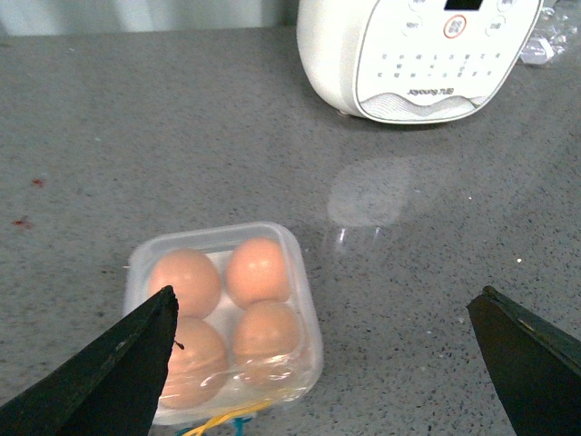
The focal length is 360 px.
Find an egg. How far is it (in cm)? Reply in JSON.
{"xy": [184, 268], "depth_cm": 19.4}
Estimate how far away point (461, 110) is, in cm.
35.2
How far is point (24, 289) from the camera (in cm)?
24.3
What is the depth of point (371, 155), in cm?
35.2
